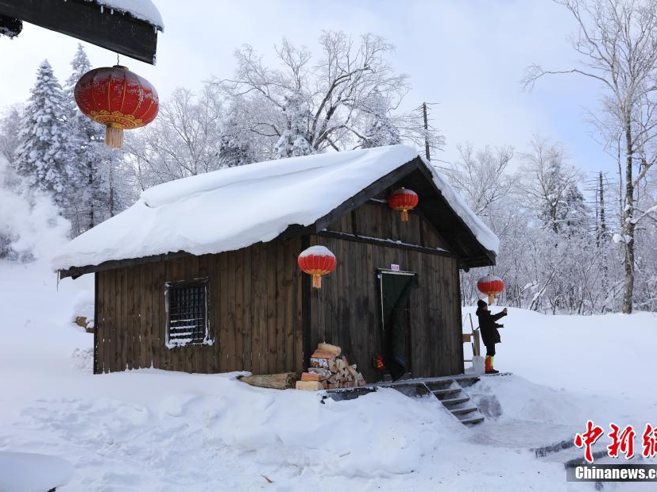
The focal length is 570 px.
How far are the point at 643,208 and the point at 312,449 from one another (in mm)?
28078

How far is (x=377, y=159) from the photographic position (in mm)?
10387

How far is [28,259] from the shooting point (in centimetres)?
3527

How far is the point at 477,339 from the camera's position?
1360cm

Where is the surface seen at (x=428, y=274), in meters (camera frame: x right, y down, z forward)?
(2.21, 0.62, 12.59)

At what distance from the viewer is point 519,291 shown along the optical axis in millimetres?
33081

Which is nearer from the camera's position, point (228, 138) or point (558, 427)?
point (558, 427)

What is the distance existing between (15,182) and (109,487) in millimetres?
33750

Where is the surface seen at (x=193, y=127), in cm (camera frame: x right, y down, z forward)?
(-718, -632, 3065)

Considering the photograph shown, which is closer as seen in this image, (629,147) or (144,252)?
(144,252)

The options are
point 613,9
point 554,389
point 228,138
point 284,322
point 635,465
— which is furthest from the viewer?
point 228,138

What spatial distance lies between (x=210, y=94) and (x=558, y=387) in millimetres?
23705

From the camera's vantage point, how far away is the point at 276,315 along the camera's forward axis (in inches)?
387

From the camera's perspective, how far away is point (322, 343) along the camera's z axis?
9.58m

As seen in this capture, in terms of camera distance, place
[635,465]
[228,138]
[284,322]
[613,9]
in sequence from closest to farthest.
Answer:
[635,465]
[284,322]
[613,9]
[228,138]

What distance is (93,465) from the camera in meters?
6.81

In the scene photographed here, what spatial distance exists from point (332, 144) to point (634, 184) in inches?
558

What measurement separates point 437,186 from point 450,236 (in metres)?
2.01

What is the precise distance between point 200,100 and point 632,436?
89.9 ft

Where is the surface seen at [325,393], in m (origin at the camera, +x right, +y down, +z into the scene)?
(-0.05, 2.21, 8.57)

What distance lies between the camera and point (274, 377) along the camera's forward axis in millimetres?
9290

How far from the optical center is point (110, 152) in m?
33.2

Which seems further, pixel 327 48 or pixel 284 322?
pixel 327 48
